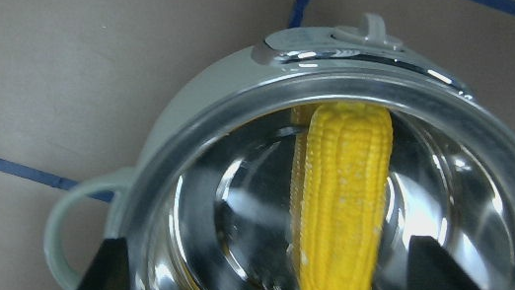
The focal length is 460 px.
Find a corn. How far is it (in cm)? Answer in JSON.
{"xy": [349, 136], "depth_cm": 25.2}
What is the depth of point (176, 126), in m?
0.227
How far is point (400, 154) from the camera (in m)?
0.307
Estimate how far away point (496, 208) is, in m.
0.251
